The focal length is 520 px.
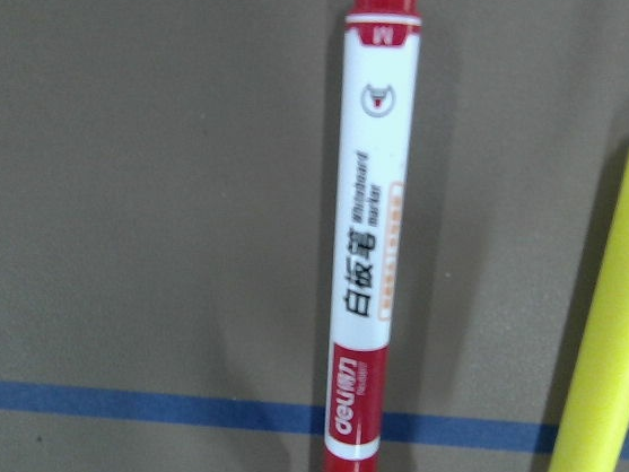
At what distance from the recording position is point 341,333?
4.97 inches

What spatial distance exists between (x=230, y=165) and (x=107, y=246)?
40mm

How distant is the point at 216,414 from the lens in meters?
0.153

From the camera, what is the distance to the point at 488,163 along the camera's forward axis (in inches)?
4.94

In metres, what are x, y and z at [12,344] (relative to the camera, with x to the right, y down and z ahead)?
(-0.086, 0.031, 0.150)

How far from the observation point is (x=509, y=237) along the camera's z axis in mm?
131

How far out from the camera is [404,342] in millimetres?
142

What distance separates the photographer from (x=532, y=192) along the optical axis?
127 millimetres

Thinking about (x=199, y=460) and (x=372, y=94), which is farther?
(x=199, y=460)

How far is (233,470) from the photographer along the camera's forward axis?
15.9 centimetres

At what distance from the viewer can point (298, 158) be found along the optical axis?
0.420ft

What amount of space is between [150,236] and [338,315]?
0.053 m

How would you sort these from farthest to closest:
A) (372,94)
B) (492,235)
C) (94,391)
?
(94,391) → (492,235) → (372,94)

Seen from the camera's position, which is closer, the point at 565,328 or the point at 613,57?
the point at 613,57

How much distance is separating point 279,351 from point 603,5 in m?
0.114

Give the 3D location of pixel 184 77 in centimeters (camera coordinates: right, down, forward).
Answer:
(-3.0, -3.7, 12.4)

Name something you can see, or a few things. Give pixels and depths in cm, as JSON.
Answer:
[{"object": "red pen", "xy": [368, 256], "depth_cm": 11.8}]

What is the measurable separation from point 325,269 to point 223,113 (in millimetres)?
47
